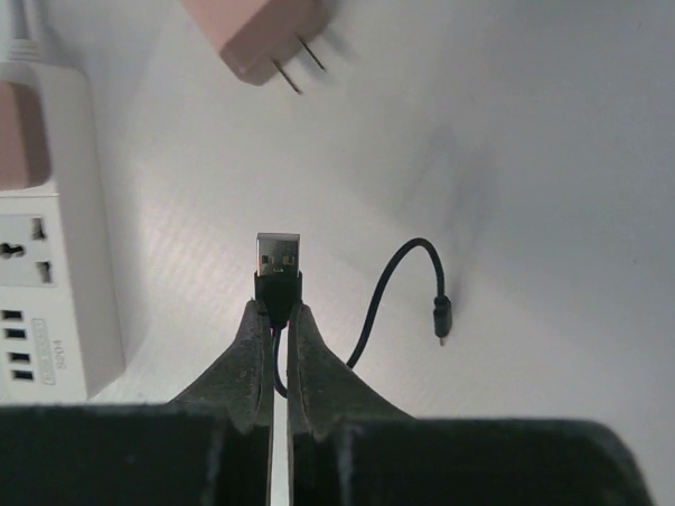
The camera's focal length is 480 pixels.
depth at the spot at pixel (429, 59) (cm)	18.9
the spot at pixel (506, 207) depth from viewpoint (cm)	19.7
camera proximity the spot at pixel (292, 309) vs the spot at pixel (545, 365)	spot at pixel (292, 309)
the spot at pixel (493, 35) depth from viewpoint (cm)	18.4
Euclidean the spot at pixel (545, 365)–the spot at pixel (493, 35) (cm)	13.2
the spot at pixel (325, 290) range from camera (cm)	21.6
sensor-to-spot at pixel (634, 246) distance (cm)	19.3
